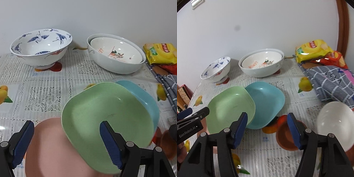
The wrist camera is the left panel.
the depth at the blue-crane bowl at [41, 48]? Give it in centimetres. About 33.1 centimetres from the camera.
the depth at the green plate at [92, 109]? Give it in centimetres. About 19.3 centimetres from the camera.
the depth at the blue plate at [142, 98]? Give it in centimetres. About 25.7 centimetres from the camera.
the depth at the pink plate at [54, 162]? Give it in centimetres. About 14.7 centimetres from the camera.
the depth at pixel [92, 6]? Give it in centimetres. About 30.2 centimetres from the camera.
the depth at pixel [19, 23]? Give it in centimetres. About 27.9 centimetres from the camera.
